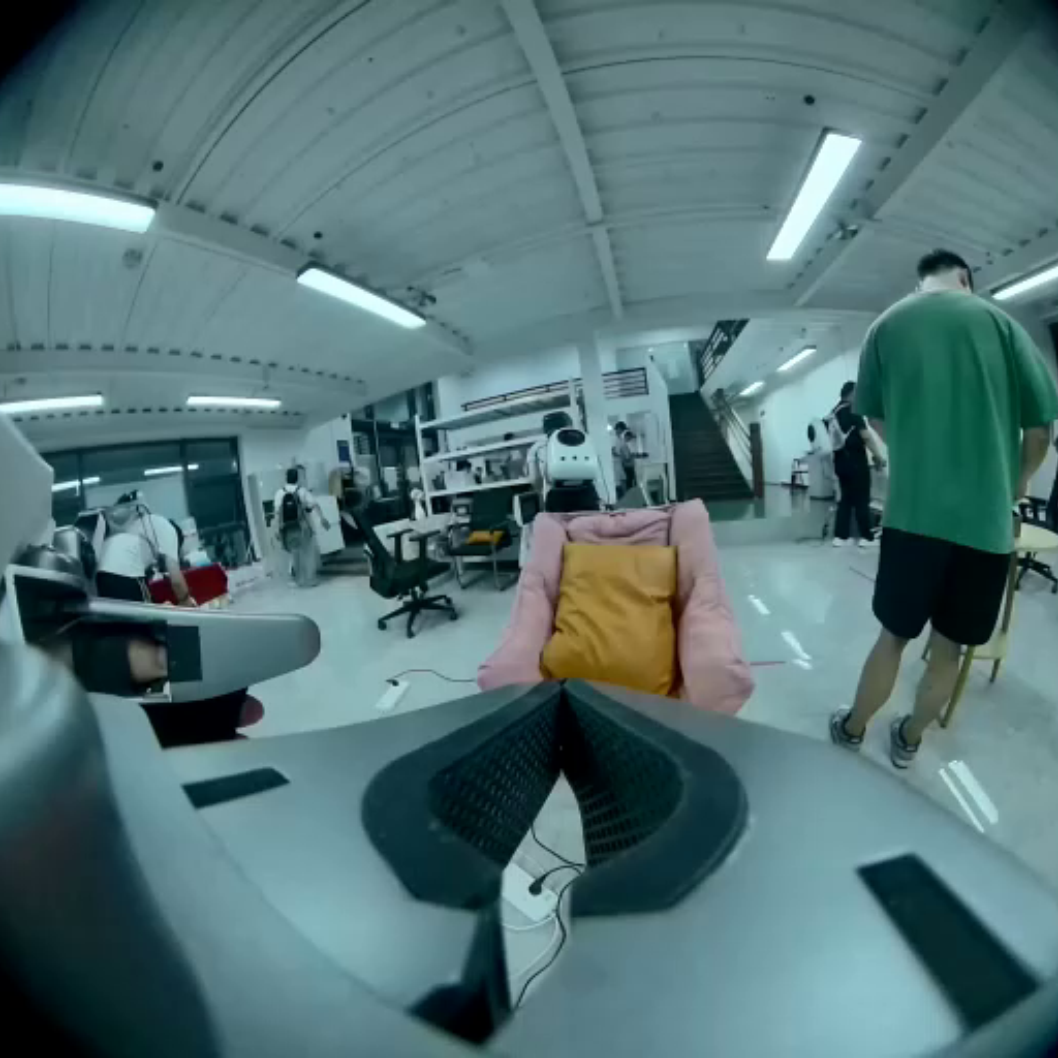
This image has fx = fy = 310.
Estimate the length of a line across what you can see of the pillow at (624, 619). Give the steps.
Physical size ≈ 33.5 cm
Edges: (553, 617), (671, 621)
Size in pixels = √((671 - 553)² + (621 - 617)²) = 118 px
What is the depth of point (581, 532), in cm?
114.0
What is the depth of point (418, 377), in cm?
390.0
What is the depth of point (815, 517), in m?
3.147
